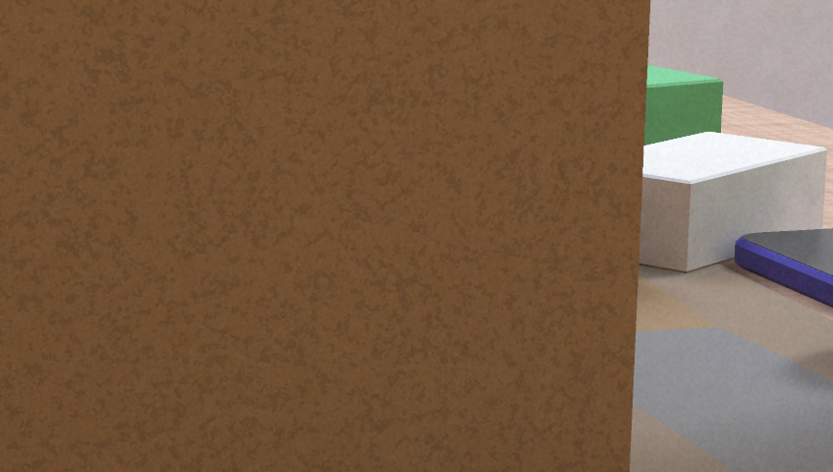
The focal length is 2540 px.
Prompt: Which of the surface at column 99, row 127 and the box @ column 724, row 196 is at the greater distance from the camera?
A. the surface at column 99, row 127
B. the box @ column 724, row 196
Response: B.

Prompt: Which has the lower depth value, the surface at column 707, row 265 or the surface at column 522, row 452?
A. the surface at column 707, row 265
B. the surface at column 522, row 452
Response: B.

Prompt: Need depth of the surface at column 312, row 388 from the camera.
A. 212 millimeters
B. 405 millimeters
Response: B.

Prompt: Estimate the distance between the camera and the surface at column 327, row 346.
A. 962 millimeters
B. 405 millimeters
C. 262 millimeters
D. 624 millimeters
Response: B.

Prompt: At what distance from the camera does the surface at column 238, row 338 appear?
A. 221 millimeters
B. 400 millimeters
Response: B.

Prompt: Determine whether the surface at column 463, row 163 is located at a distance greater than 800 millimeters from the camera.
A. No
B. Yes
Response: A.

